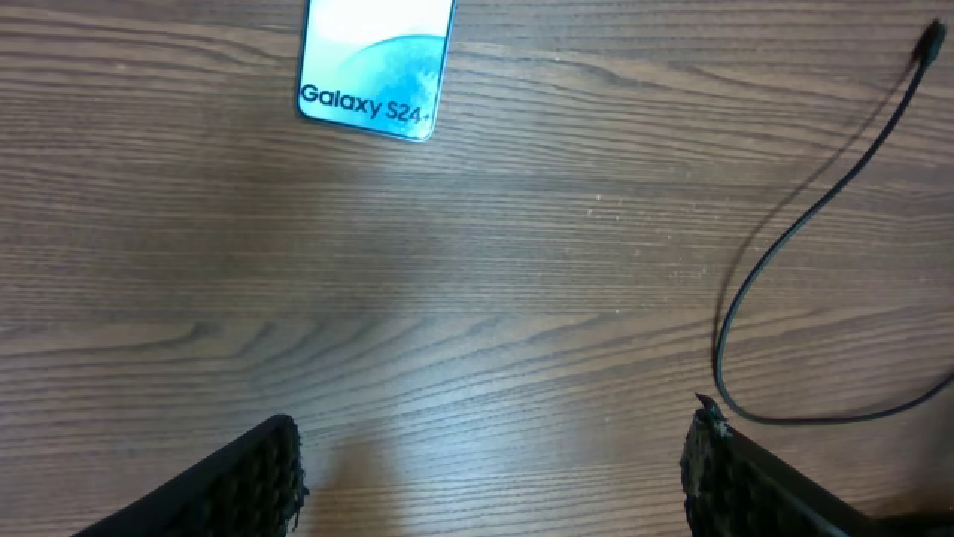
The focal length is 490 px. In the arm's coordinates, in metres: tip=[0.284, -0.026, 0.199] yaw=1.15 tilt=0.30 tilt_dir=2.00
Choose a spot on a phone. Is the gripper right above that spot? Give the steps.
Phone: pixel (376, 42)
Spot straight below the gripper: (409, 245)
Offset right in the picture ≈ -0.015 m
Offset up in the picture ≈ 0.113 m
Picture right, in the arm's axes = (cos(yaw), sin(yaw)) = (cos(1.15), sin(1.15)) = (0.408, 0.913)
Picture up, in the arm's axes = (-sin(yaw), cos(yaw)) = (-0.913, 0.408)
Move = offset right × picture right + offset up × picture up = -0.015 × (0.408, 0.913) + 0.113 × (-0.913, 0.408) = (-0.109, 0.032) m
Goal = tip + move = (0.284, -0.026) + (-0.109, 0.032) = (0.175, 0.006) m
Length of the move = √((-0.109)² + 0.032²) = 0.114 m
Lined up (within 0.02 m)? 0.114 ≥ 0.02, so no
